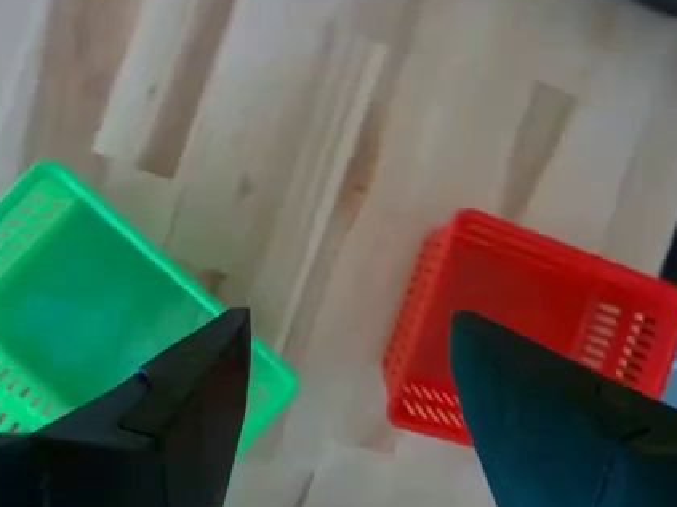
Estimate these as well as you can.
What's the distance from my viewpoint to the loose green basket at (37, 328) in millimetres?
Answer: 268 millimetres
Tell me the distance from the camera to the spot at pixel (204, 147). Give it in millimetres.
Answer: 281 millimetres
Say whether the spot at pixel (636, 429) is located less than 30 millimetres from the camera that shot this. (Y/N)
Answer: N
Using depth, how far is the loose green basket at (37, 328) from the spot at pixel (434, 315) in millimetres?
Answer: 225 millimetres
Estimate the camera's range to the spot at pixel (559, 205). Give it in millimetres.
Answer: 342 millimetres
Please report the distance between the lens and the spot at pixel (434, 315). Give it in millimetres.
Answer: 321 millimetres
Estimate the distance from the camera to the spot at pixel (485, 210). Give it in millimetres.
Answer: 329 millimetres
